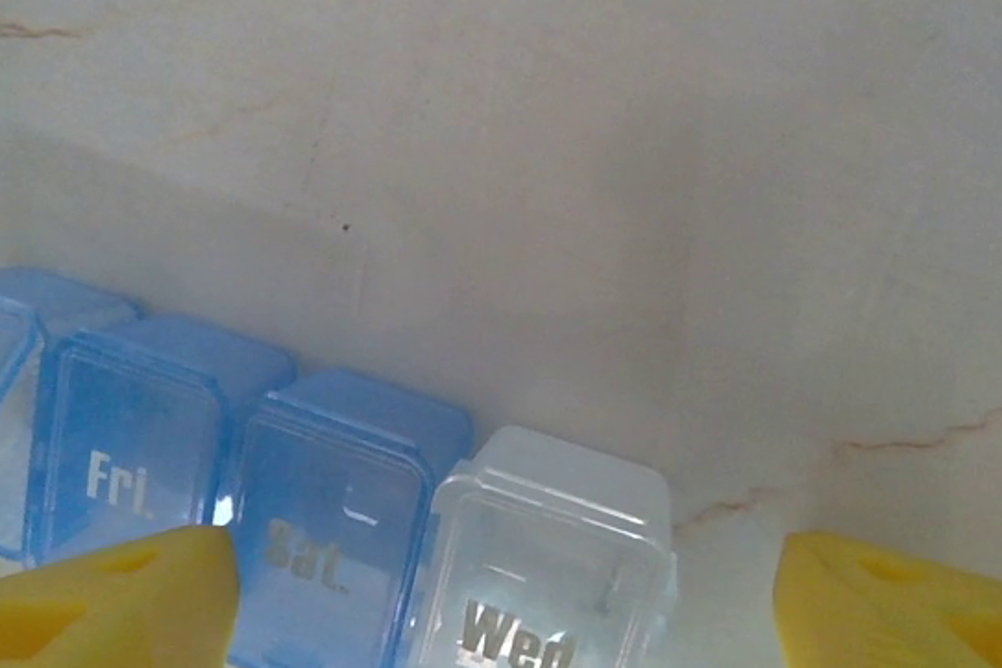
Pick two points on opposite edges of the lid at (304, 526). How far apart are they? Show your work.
Real size ~ 2.5 cm
Edge pixels: (238, 504), (416, 565)
Size in the image = sqrt((416 - 238)**2 + (565 - 504)**2) = 188 px
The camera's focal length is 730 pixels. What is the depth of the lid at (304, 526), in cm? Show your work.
Distance = focal length * real size / size in the image = 730 * 2.5 / 188 = 9.7 cm
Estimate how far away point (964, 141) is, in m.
0.086
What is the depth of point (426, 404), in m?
0.105
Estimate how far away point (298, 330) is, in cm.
11.2
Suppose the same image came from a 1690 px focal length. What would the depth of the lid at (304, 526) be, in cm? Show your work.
Distance = focal length * real size / size in the image = 1690 * 2.5 / 188 = 22.5 cm
